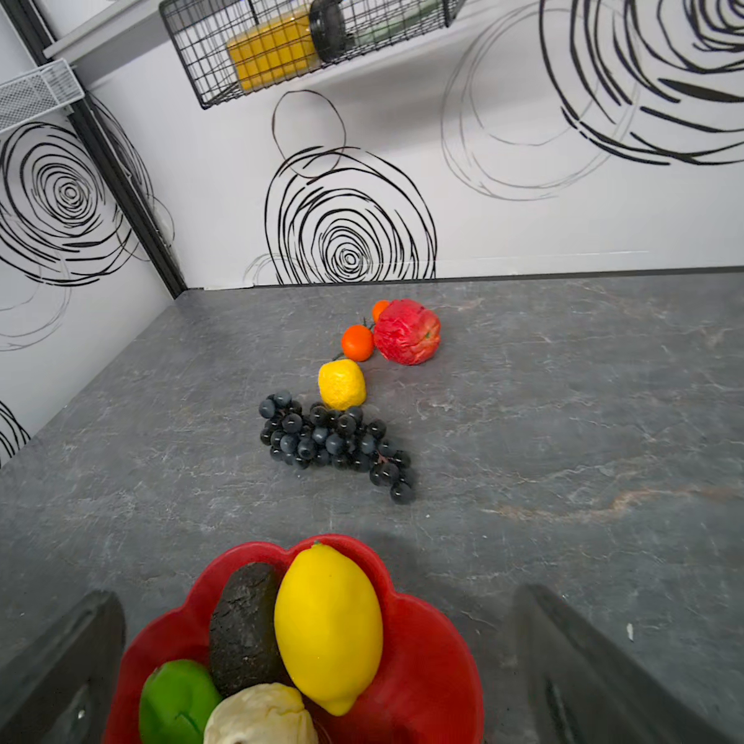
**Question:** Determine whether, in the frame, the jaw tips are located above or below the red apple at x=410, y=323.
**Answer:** below

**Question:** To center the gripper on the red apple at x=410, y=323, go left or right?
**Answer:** right

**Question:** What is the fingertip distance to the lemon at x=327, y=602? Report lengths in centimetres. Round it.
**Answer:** 18 centimetres

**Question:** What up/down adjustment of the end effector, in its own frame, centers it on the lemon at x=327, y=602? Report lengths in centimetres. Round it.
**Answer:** down 15 centimetres

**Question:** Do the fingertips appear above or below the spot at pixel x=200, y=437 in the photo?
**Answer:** below

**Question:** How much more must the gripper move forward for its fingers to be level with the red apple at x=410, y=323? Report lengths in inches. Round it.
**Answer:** 15 inches

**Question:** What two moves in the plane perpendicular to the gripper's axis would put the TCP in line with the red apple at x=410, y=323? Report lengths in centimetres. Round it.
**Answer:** right 10 centimetres, down 7 centimetres

